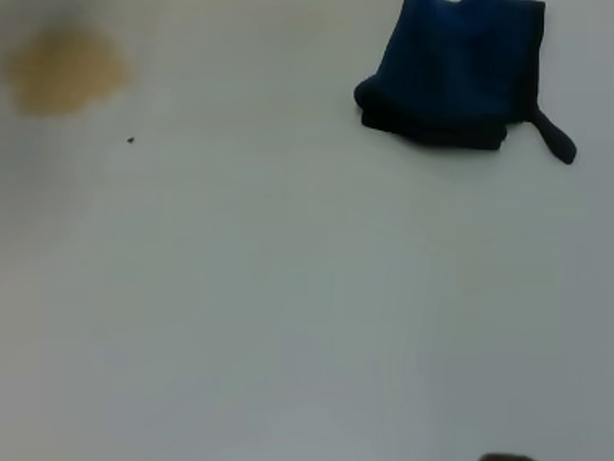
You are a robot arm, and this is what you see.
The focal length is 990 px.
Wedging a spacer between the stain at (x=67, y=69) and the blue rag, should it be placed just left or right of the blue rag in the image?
Left.
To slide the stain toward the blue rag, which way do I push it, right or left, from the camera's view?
Right.
